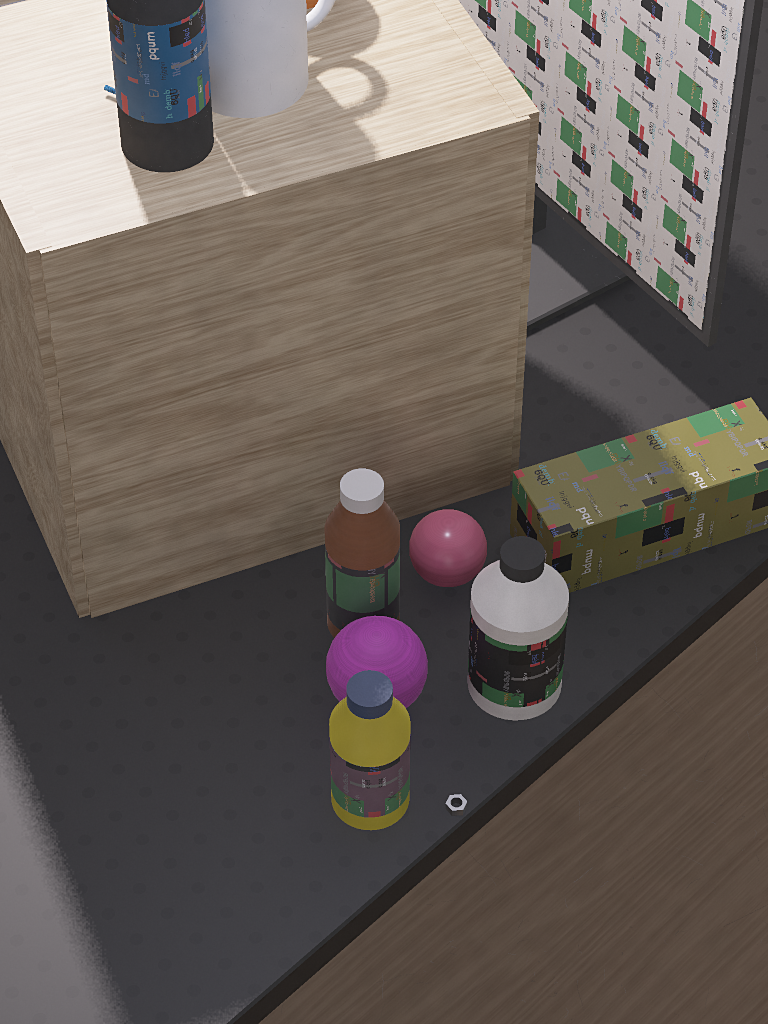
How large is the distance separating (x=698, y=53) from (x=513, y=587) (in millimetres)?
391

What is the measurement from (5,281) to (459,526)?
371 mm

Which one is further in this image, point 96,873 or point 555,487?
point 555,487

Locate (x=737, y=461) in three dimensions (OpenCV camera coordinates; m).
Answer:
(0.257, -0.037, 1.806)

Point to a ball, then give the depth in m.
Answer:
(379,654), 1.690 m

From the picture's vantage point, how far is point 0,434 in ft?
6.257

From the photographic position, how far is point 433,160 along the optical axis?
1.613 metres

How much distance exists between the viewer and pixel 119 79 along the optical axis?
1546 millimetres

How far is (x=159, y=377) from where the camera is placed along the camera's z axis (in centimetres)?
165.2

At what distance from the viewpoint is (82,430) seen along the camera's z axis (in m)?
1.659

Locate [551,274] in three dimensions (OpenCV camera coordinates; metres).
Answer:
(0.137, -0.194, 2.027)

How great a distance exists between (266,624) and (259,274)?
29.2cm

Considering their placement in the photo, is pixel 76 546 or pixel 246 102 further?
pixel 76 546

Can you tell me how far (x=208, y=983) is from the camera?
5.237 feet

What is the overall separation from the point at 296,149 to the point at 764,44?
781mm

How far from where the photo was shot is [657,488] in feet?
5.868

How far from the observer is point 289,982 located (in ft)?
5.282
